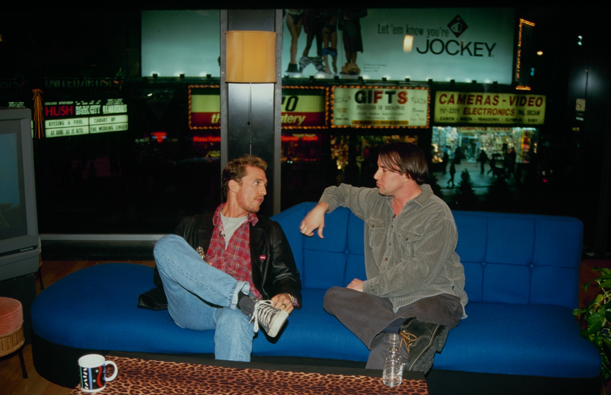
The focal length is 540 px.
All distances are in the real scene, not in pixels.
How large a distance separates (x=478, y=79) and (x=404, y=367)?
3.59 metres

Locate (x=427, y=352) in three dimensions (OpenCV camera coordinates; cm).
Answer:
(49, 62, 214)

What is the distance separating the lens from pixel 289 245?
2.86 meters

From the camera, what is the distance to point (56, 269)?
4.53 m

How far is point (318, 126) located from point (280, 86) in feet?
1.90

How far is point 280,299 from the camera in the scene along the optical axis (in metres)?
2.46

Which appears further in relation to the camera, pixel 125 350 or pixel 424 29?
pixel 424 29

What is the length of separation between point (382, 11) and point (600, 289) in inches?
117

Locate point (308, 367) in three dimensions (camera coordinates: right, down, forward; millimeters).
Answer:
(10, 617, 1956)

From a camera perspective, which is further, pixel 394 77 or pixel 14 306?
pixel 394 77

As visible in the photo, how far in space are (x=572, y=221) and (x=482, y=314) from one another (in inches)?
27.6

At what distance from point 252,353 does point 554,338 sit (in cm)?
132

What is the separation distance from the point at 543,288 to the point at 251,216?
1524 millimetres

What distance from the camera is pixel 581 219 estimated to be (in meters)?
5.25

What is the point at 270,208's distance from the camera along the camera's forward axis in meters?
4.75

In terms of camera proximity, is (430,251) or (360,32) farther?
(360,32)

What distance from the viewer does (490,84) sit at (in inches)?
197

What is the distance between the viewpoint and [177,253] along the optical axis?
7.60 feet

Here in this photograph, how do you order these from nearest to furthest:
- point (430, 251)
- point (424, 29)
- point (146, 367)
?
point (146, 367) → point (430, 251) → point (424, 29)

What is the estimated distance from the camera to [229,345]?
2221 mm

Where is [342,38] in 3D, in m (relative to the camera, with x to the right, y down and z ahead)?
(0.34, -1.44, 4.87)

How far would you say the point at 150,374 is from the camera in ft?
6.08

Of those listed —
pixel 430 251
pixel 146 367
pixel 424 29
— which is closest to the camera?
pixel 146 367
